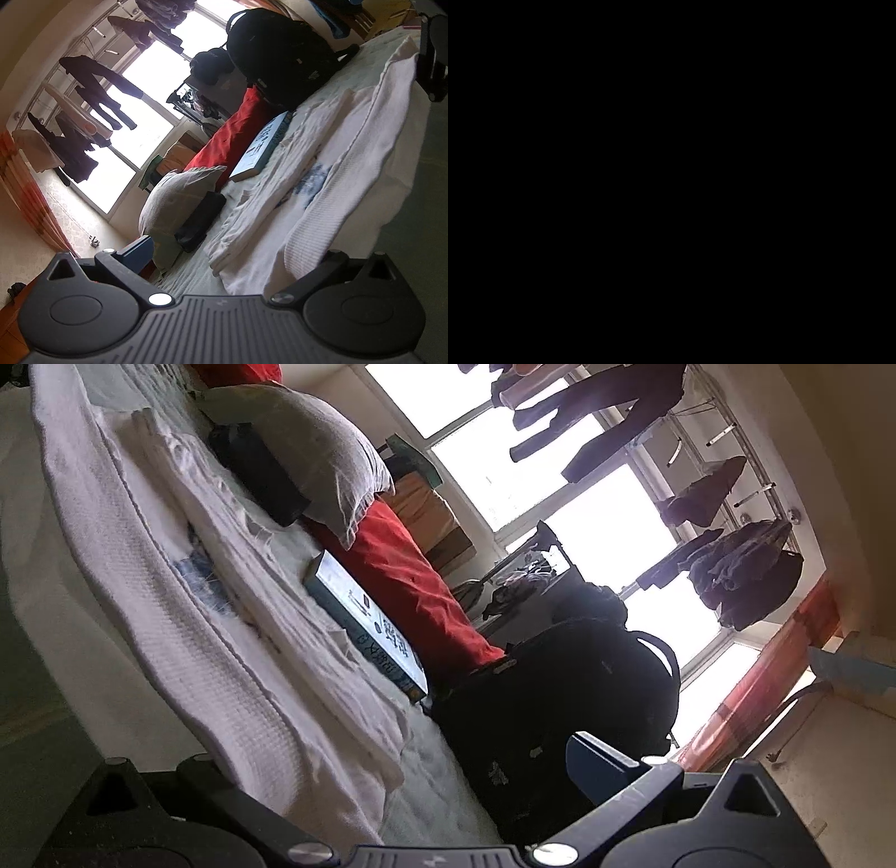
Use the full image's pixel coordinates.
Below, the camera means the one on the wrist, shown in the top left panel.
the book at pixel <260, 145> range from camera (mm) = 653
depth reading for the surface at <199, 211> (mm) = 683
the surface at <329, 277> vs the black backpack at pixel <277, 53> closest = surface at <329, 277>
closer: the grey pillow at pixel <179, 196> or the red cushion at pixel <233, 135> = grey pillow
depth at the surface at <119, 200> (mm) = 2499
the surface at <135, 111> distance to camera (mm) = 2456
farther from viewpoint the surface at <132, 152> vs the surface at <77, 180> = surface at <132, 152>
